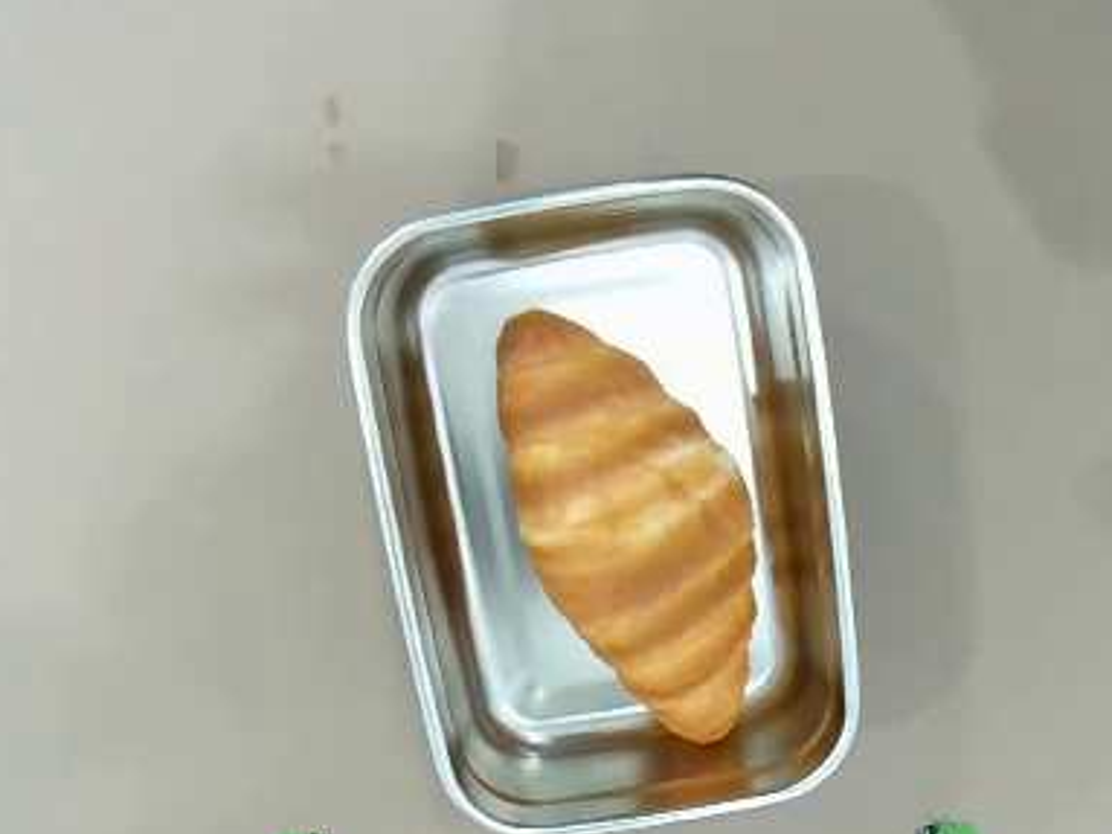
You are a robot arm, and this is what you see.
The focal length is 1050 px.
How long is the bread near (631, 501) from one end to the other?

It's 12.0 cm long.

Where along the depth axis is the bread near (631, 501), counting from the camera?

Somewhere near 29.7 cm.

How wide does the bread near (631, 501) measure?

I'd put it at 6.6 cm.

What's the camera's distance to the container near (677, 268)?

Roughly 32.0 cm.

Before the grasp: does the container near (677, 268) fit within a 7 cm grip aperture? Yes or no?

no

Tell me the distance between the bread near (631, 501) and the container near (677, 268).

Approximately 8.0 cm.

